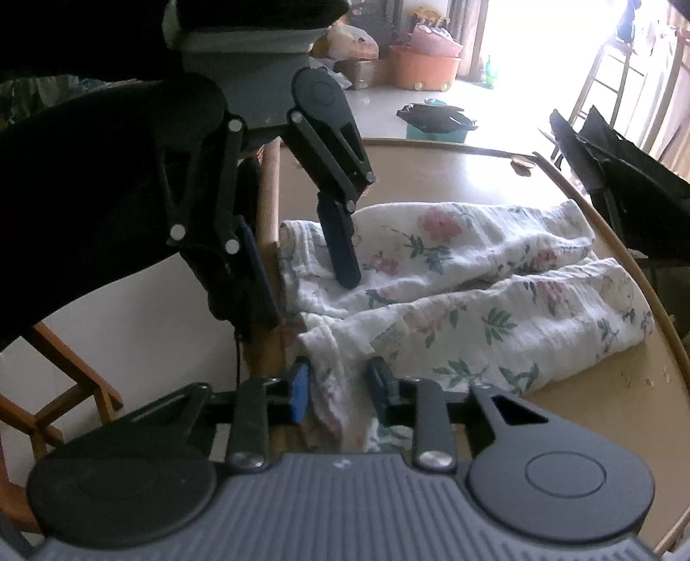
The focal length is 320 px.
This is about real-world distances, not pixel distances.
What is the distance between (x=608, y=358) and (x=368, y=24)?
250.4cm

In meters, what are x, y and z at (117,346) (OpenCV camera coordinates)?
(-0.538, 0.131, 0.631)

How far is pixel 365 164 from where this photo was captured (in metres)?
0.193

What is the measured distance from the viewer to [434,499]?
4.3cm

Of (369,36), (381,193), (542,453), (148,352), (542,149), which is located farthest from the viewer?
(369,36)

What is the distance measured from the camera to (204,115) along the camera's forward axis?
0.131m

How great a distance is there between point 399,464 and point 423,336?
11.5 centimetres

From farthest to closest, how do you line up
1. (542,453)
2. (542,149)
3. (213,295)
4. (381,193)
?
(542,149) → (381,193) → (213,295) → (542,453)

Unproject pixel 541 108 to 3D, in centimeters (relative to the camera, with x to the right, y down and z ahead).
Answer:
(176.1, -160.8, 207.3)

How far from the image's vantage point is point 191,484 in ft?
0.144

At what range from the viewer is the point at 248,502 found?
4.2 cm

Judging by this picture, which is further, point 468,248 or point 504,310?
point 468,248

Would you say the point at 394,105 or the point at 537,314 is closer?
the point at 537,314

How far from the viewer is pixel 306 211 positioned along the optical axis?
0.258 m

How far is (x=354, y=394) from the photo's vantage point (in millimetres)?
143

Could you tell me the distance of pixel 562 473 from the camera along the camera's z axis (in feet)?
0.140

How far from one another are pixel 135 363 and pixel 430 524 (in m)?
0.759

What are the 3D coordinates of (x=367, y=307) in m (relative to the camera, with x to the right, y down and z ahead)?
(0.015, 0.008, 0.181)

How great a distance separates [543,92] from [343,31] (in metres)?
1.868

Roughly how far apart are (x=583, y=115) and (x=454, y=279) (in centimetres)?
199.3

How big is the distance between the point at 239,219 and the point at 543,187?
0.359 m

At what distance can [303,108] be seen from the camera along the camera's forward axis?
165mm

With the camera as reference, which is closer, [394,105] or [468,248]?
[468,248]
